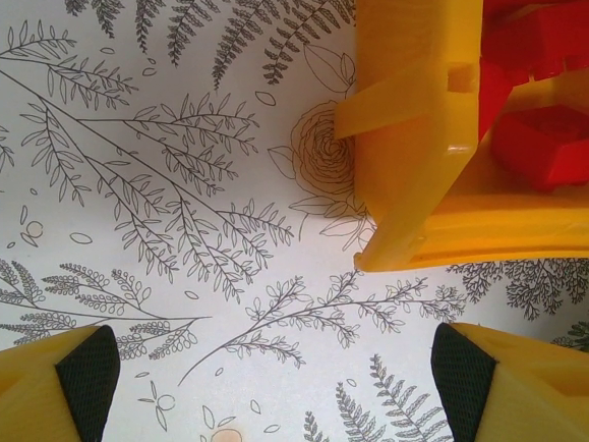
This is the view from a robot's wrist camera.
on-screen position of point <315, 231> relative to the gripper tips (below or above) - Above
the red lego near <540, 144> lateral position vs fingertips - Right: 10 cm
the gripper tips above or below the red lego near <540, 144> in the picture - Below
